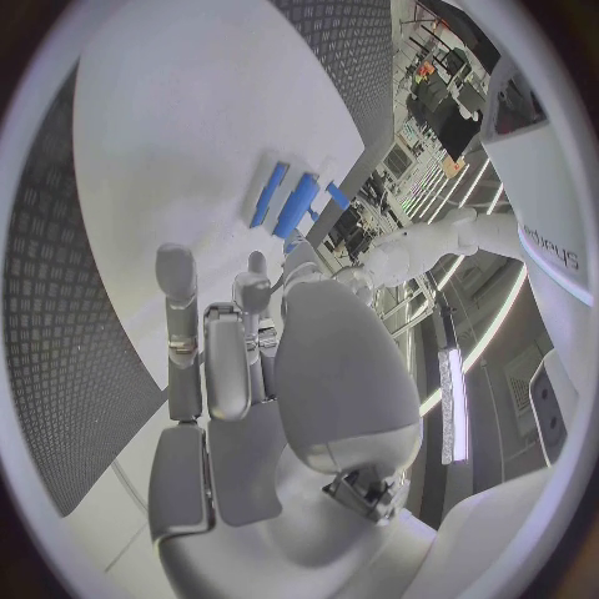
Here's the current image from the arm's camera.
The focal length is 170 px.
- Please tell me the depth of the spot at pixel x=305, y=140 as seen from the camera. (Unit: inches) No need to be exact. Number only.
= 5
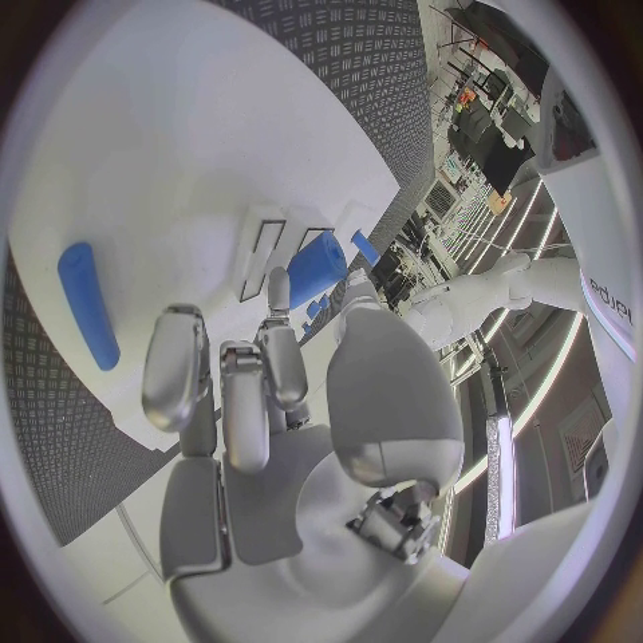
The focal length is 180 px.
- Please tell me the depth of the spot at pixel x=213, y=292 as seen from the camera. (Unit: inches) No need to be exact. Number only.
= 4
